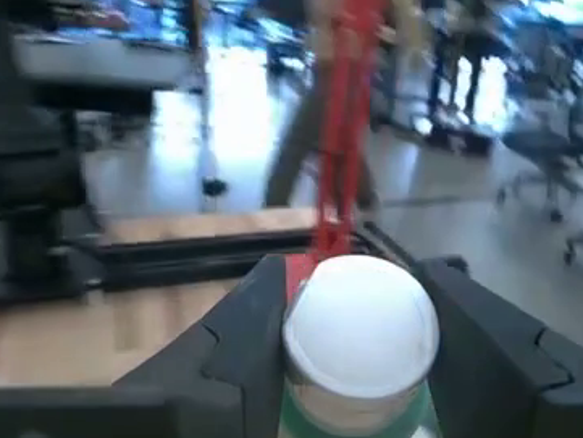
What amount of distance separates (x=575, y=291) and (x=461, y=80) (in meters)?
2.515

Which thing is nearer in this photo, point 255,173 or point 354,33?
point 354,33

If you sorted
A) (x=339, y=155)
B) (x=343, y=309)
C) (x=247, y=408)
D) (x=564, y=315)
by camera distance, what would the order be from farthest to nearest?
(x=564, y=315) > (x=339, y=155) > (x=343, y=309) > (x=247, y=408)

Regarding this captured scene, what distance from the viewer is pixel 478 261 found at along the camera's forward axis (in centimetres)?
257.9

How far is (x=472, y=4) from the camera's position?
13.511ft

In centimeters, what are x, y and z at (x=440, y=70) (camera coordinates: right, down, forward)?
(128.1, -127.9, 442.1)

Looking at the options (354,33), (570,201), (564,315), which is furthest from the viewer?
(570,201)

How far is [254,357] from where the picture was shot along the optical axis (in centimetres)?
6.8

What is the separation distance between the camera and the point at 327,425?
91 mm

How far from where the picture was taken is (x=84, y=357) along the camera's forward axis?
0.459m

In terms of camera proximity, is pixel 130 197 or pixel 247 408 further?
pixel 130 197

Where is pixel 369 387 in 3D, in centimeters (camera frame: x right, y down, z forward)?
(1.2, 2.7, 8.3)

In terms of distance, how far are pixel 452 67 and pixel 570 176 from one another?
1727 mm

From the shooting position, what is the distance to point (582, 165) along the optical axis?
289.3 cm

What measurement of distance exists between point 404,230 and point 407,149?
1.729 meters

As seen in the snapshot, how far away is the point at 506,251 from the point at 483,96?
2053 mm

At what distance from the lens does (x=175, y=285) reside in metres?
0.577

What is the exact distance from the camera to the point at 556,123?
3.028m

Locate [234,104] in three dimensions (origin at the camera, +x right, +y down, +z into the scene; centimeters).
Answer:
(-52.7, -108.5, 495.4)

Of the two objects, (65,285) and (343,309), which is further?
(65,285)

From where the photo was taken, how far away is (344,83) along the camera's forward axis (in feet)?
1.493

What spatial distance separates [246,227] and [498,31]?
13.383ft

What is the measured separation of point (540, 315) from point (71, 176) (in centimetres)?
210.7
